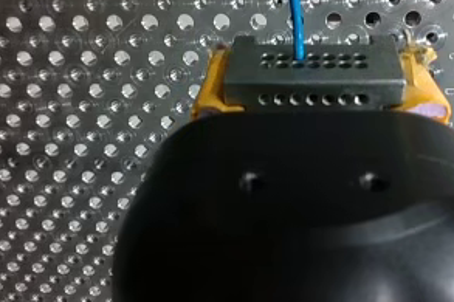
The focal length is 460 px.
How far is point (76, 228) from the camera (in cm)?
32.8
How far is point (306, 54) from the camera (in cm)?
13.2
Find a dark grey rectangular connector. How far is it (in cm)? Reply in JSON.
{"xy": [349, 76], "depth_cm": 12.3}
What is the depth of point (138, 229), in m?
0.077
